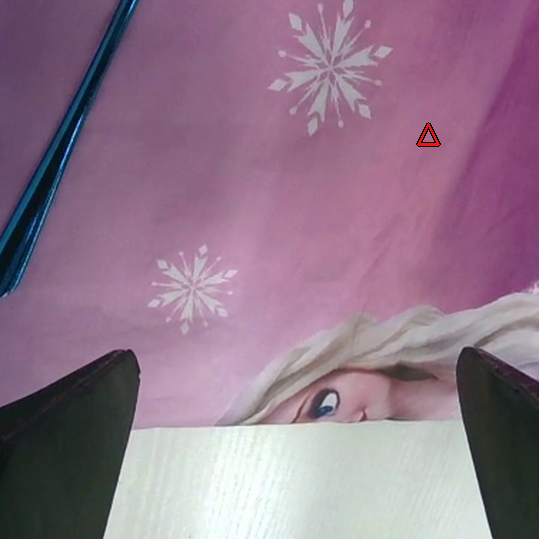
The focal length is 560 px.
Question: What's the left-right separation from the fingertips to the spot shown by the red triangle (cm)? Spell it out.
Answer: right by five centimetres

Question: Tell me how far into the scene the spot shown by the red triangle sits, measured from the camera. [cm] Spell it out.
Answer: twenty-one centimetres

